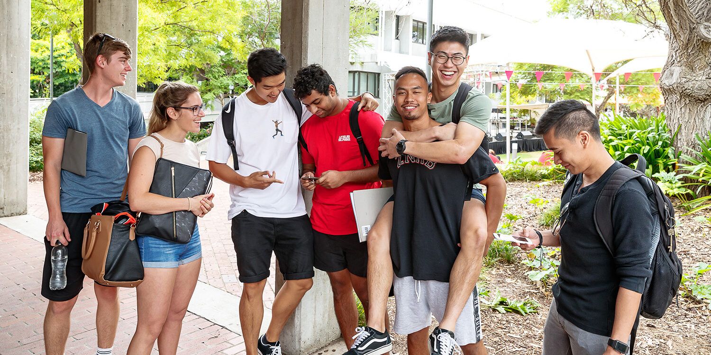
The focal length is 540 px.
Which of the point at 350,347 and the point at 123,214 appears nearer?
the point at 123,214

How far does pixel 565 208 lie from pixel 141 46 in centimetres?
1495

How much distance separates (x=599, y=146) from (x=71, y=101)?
124 inches

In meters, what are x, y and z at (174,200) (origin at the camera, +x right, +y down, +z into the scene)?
(-1.02, 0.13, 3.07)

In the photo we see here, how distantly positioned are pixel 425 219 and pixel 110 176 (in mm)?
2121

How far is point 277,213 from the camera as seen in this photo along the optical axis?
3611 mm

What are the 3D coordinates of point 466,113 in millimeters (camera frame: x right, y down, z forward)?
(622, -358, 3061)

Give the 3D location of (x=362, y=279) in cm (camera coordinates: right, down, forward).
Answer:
(5, 70, 372)

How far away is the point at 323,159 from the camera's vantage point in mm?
3639

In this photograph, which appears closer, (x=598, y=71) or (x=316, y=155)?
(x=316, y=155)

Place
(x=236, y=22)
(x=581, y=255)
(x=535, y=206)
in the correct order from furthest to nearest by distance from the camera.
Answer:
1. (x=236, y=22)
2. (x=535, y=206)
3. (x=581, y=255)

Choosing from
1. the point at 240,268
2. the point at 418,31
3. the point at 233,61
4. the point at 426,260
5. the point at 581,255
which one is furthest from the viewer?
the point at 418,31

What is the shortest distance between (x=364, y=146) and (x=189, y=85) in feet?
3.73

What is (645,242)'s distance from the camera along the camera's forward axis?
7.63 feet

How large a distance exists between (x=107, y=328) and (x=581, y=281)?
10.0 feet

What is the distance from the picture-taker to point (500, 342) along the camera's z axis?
4.61 m

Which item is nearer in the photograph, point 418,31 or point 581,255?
point 581,255

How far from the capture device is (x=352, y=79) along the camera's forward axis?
33.8 meters

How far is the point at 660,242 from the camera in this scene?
7.91 ft

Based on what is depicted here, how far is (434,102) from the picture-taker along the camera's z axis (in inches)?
130

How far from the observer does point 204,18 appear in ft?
54.3

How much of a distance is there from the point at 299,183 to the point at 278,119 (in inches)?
19.1

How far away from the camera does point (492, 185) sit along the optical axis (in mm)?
3068
